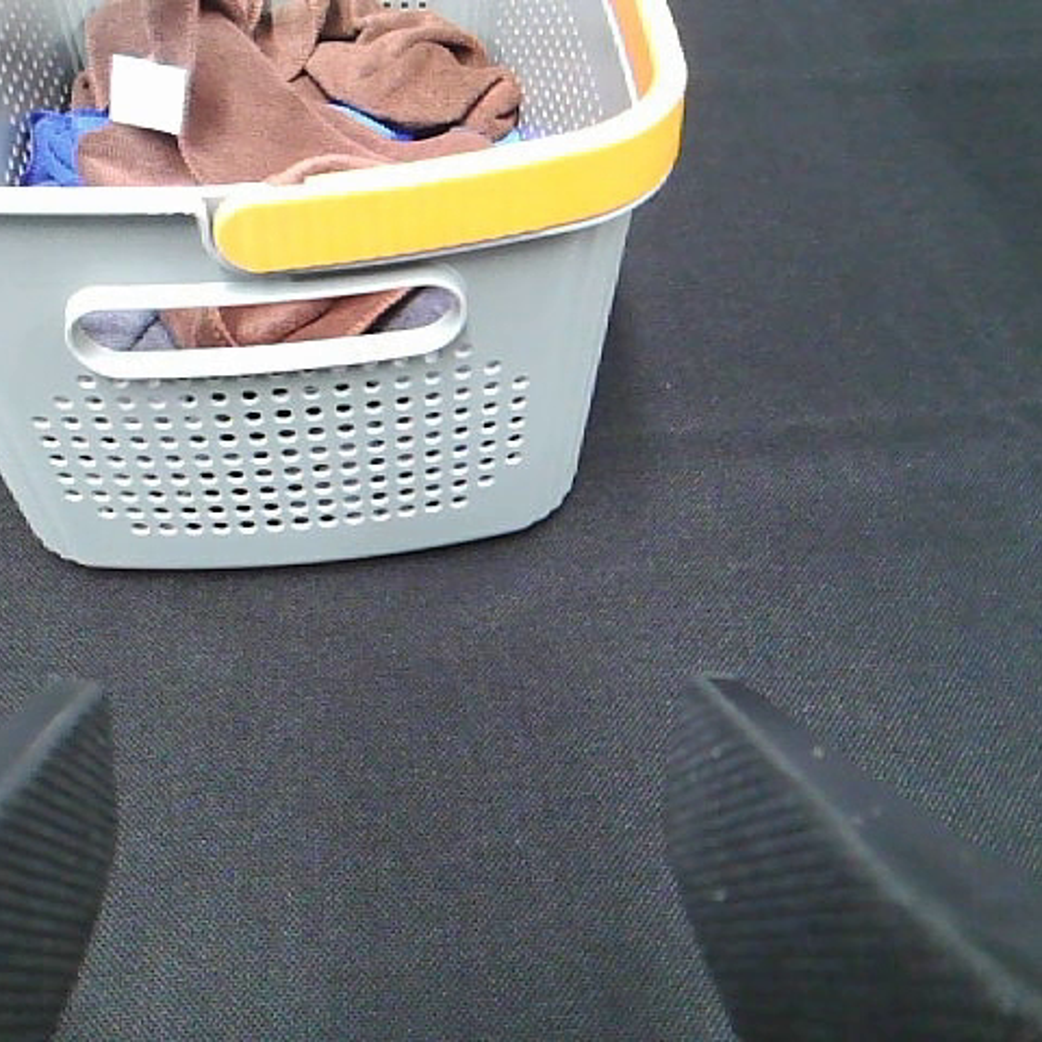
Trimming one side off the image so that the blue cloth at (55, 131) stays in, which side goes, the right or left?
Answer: Right.
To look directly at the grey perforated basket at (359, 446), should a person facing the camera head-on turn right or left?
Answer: Right.
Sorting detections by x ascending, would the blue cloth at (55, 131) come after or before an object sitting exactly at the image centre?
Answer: Before.
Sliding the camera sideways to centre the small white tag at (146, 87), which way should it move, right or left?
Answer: Left.
